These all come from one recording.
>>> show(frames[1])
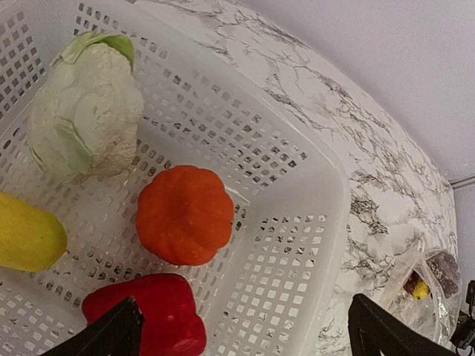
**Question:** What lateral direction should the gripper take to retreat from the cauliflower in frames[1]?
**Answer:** Right.

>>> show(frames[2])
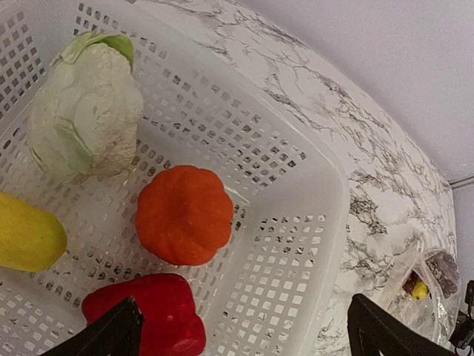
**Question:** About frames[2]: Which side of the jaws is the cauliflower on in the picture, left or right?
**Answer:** Left.

